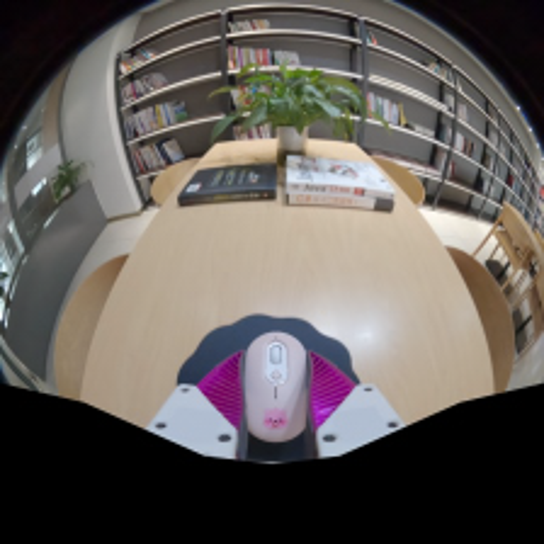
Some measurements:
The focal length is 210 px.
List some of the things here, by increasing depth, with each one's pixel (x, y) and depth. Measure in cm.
dark gray mouse pad: [217, 346], 25.4 cm
white book: [314, 200], 45.3 cm
white book: [365, 178], 46.1 cm
black book: [231, 183], 49.0 cm
wooden chair: [406, 180], 70.4 cm
wooden chair: [163, 185], 73.3 cm
white book: [173, 149], 169.7 cm

